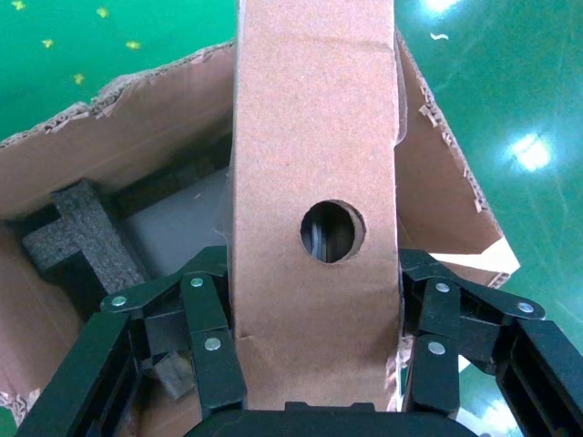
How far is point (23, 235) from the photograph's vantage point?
1.411ft

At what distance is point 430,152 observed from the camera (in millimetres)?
386

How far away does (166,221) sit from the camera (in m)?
0.534

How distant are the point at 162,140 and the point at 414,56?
40.2cm

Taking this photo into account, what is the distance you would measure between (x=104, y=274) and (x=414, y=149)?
35.0cm

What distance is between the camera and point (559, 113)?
65.9 cm

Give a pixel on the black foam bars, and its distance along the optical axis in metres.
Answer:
(76, 232), 0.418 metres

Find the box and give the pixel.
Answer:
(312,136)

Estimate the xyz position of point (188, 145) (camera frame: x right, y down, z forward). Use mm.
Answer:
(-128, -90, 490)

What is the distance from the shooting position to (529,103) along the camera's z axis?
2.123 ft

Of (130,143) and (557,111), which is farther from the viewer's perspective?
(557,111)

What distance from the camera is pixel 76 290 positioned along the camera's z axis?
473 mm

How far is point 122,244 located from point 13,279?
0.104 meters

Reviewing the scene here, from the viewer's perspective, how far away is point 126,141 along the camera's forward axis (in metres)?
0.377

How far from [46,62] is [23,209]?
0.193m

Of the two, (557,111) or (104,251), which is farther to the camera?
(557,111)

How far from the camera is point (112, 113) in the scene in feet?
1.020

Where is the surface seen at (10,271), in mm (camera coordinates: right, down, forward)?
(-268, 51, 371)
